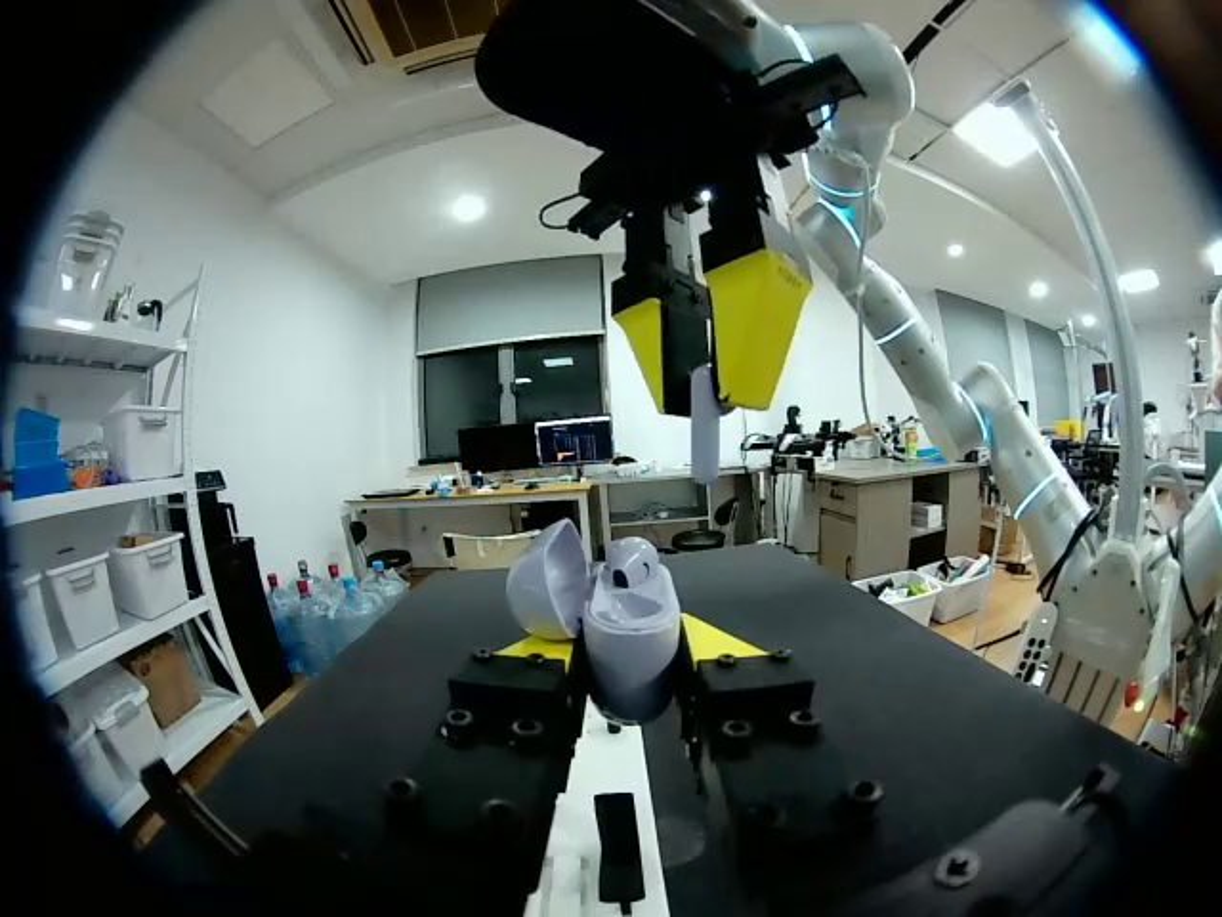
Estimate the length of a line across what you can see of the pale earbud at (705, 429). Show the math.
True size ~ 3.0 cm
Edges: (705, 365), (705, 484)
Size in the image = 484 - 365 = 119 px
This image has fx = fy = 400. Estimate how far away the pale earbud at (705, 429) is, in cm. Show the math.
Distance from the camera = focal length * true size / size in the image = 400 * 3.0 / 119 = 10.1 cm
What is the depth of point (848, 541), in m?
1.669
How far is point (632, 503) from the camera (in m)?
2.866
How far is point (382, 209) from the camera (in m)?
1.689
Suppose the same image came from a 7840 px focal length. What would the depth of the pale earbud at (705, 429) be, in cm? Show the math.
Distance from the camera = focal length * true size / size in the image = 7840 * 3.0 / 119 = 197.6 cm
